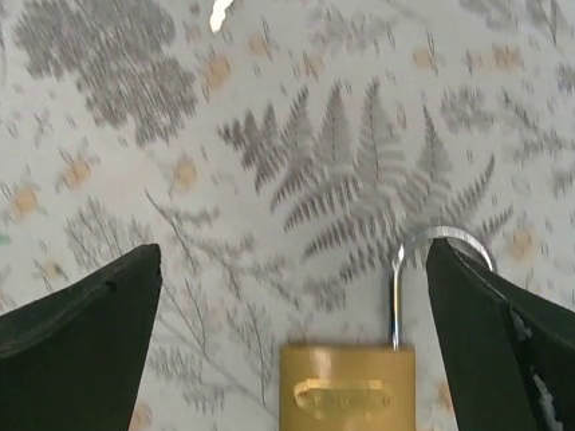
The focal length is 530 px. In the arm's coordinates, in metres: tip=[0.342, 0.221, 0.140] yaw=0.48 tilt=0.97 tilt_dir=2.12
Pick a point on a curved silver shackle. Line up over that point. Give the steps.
Curved silver shackle: at (467, 236)
Spot straight below the gripper: (323, 248)
Offset right in the image ~ 0.073 m
Offset up in the image ~ 0.007 m
Image right, in the arm's axes = (cos(yaw), sin(yaw)) = (cos(0.48), sin(0.48)) = (0.887, 0.462)
Image up, in the arm's axes = (-sin(yaw), cos(yaw)) = (-0.462, 0.887)
Move = offset right * image right + offset up * image up = 0.073 * (0.887, 0.462) + 0.007 * (-0.462, 0.887) = (0.062, 0.040) m
Target = tip + move = (0.342, 0.221) + (0.062, 0.040) = (0.404, 0.261) m
Length of the move = sqrt(0.062**2 + 0.040**2) = 0.074 m
Lined up to begin with (within 0.02 m)? 0.074 >= 0.02, so no
